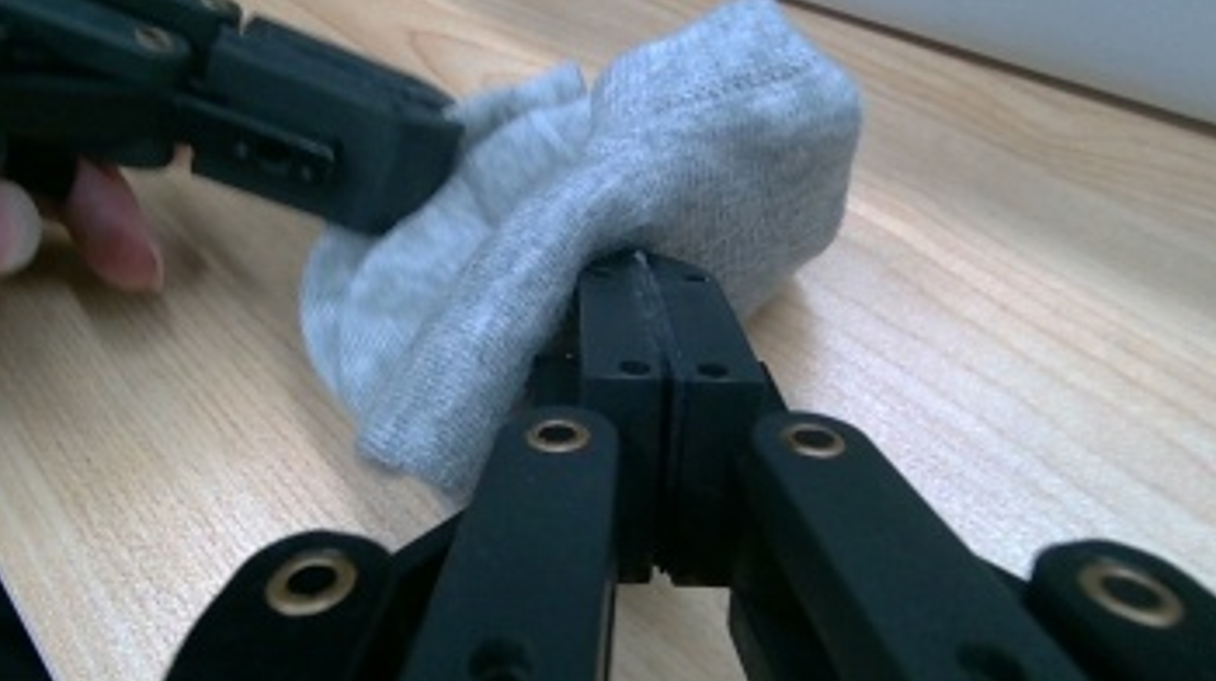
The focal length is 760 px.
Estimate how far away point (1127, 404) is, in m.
0.118
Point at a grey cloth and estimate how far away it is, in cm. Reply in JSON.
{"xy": [686, 161], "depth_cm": 9.2}
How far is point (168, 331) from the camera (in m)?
0.155
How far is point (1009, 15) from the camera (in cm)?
15.0
